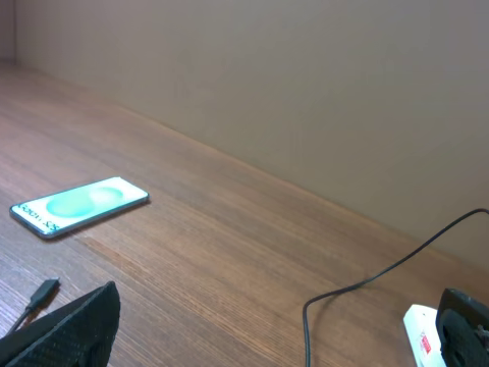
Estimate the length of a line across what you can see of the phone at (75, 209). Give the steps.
Actual size ≈ 14.4 cm
Edges: (24, 224), (142, 190)
Size in pixels = √((142 - 24)² + (224 - 190)²) = 123 px
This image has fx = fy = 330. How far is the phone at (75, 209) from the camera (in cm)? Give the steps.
Distance from the camera = focal length × actual size / size in pixels = 330 × 14.4 / 123 = 38.6 cm
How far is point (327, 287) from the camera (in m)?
0.408
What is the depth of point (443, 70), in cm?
51.7
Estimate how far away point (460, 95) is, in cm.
51.7
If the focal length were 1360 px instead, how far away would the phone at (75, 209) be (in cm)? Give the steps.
Distance from the camera = focal length × actual size / size in pixels = 1360 × 14.4 / 123 = 159.2 cm
